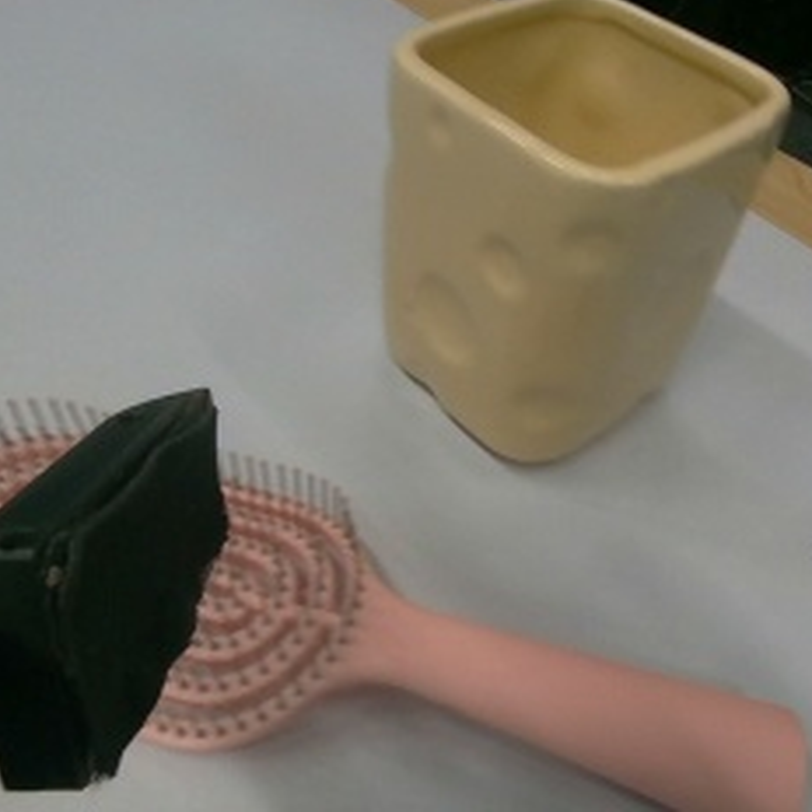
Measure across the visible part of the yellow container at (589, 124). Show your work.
Physical size ≈ 10.0 cm
Edge pixels: (392, 153), (709, 293)
Apparent size = sqrt((709 - 392)^2 + (293 - 153)^2) = 347 px
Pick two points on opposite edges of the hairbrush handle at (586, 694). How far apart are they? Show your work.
Physical size ≈ 2.3 cm
Edge pixels: (567, 757), (597, 660)
Apparent size = sqrt((597 - 567)^2 + (757 - 660)^2) = 102 px
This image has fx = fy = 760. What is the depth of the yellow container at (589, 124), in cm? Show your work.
Depth = focal length * physical size / apparent size = 760 * 10.0 / 347 = 21.9 cm
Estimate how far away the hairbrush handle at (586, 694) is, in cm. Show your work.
Depth = focal length * physical size / apparent size = 760 * 2.3 / 102 = 17.1 cm
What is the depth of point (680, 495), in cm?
24.3
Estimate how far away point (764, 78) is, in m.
0.195
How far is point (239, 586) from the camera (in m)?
0.196
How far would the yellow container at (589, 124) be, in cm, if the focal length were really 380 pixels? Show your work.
Depth = focal length * physical size / apparent size = 380 * 10.0 / 347 = 11.0 cm
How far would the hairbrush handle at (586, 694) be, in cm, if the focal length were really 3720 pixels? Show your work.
Depth = focal length * physical size / apparent size = 3720 * 2.3 / 102 = 83.9 cm
